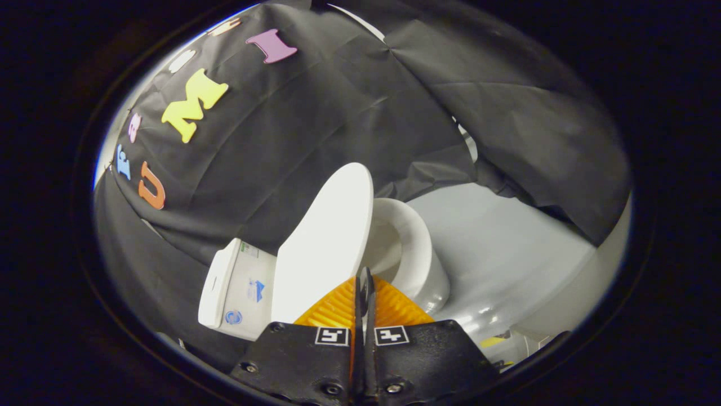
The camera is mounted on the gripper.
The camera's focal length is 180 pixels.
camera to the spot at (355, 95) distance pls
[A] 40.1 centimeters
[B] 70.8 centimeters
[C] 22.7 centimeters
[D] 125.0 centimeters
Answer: [B]
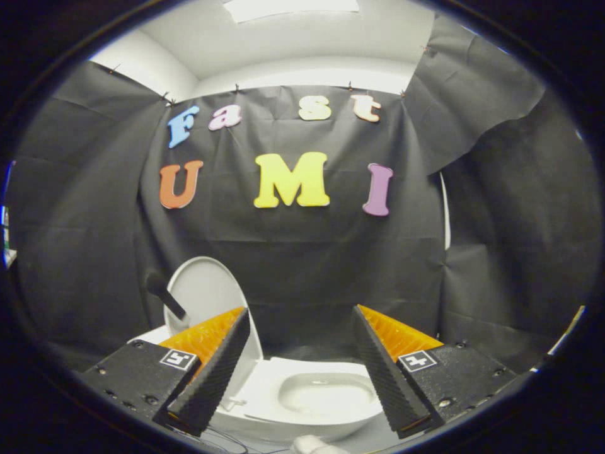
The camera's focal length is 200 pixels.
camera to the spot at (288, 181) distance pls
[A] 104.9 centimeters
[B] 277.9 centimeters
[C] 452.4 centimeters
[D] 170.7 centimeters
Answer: [A]
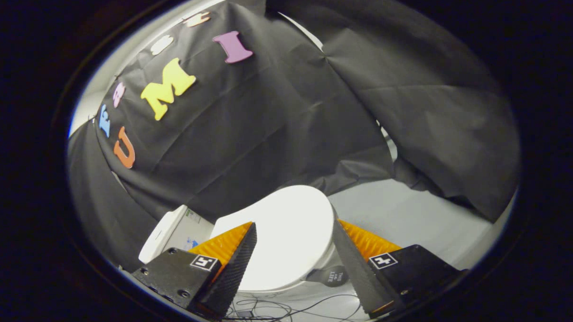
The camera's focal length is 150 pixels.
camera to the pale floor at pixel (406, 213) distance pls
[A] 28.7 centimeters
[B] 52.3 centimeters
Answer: [B]
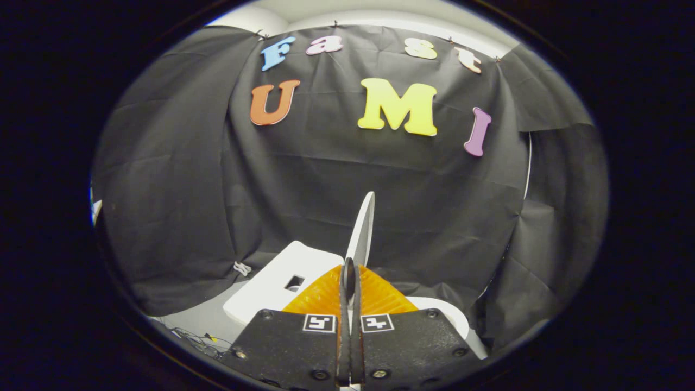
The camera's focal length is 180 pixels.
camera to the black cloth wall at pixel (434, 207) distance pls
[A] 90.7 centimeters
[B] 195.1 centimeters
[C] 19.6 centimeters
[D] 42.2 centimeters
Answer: [A]
